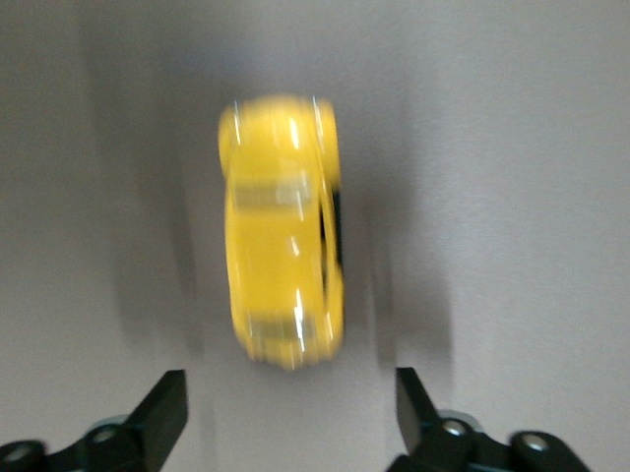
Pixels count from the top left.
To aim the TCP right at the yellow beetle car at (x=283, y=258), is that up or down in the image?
Up
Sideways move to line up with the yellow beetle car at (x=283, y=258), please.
Left: 0.1 centimeters
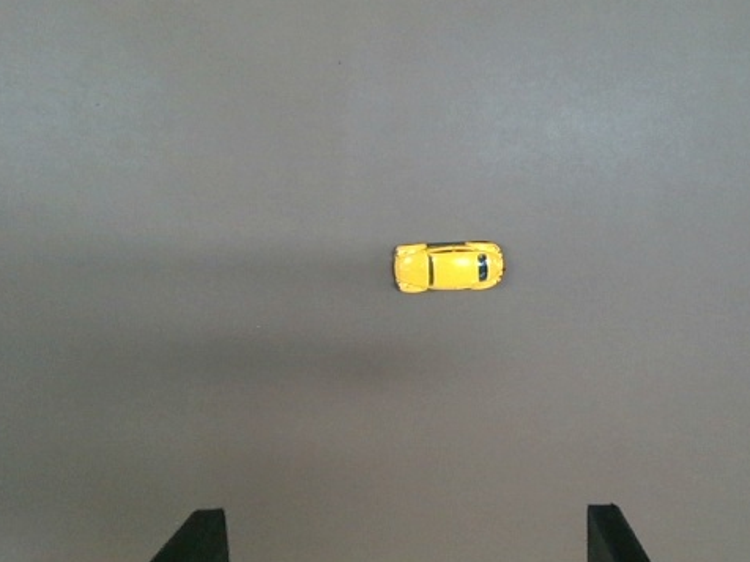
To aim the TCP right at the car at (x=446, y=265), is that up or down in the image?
Up
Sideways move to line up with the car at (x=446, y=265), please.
Right: 1.2 centimeters
